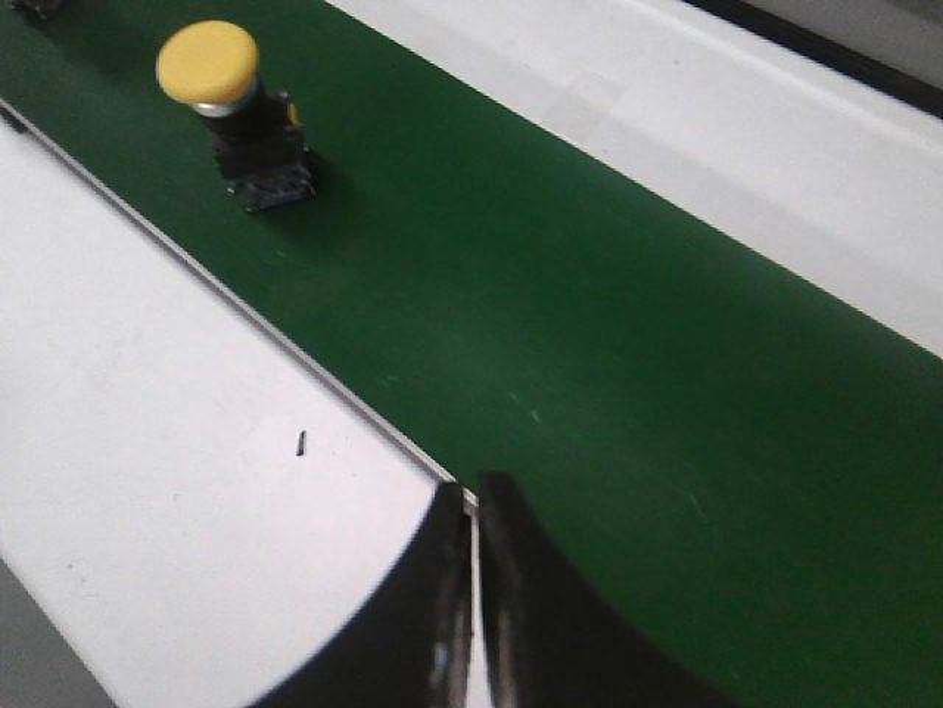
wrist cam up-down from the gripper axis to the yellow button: Up: 70 mm.
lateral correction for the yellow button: Left: 98 mm.
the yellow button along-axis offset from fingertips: 183 mm.
